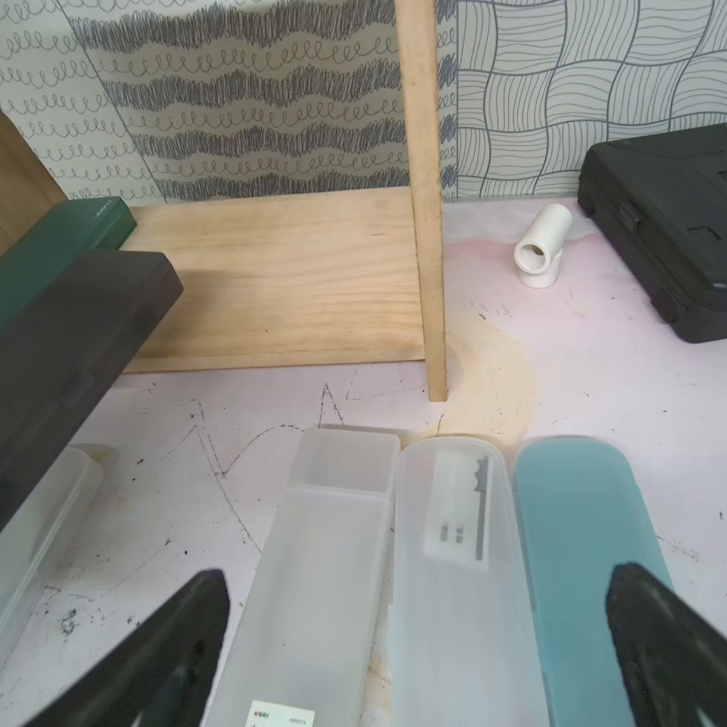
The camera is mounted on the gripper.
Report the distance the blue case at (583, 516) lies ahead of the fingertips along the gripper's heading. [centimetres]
Looks like 12.1 centimetres.
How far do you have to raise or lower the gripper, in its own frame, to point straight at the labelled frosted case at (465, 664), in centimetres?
The gripper should go 13.6 centimetres down.
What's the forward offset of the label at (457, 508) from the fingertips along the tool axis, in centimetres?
12.8 centimetres from the fingertips.
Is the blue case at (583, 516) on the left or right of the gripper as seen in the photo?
right
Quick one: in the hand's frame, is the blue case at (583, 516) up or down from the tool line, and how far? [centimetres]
It's 10.6 centimetres down.
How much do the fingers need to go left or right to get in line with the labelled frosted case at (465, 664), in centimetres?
2.5 centimetres to the right, more or less.
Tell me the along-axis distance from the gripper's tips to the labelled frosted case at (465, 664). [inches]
It's 2.3 inches.
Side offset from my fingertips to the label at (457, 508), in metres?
Estimate: 0.026 metres to the right.
